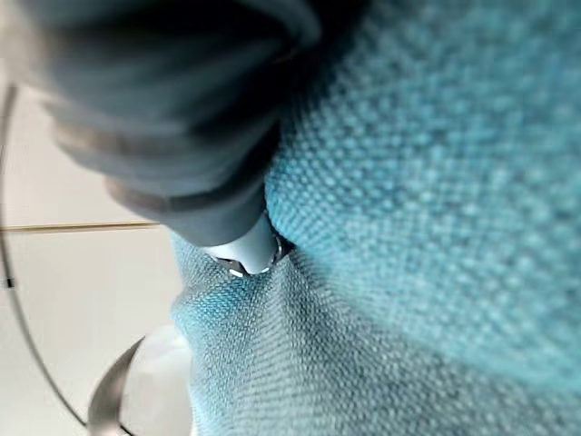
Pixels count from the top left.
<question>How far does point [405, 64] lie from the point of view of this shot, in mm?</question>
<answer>In camera coordinates, point [405, 64] has a depth of 47 millimeters.</answer>
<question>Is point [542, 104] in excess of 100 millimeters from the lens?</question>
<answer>no</answer>
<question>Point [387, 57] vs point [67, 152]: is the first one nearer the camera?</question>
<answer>yes</answer>
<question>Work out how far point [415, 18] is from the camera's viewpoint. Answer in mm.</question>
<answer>Point [415, 18] appears at a camera distance of 43 millimeters.</answer>
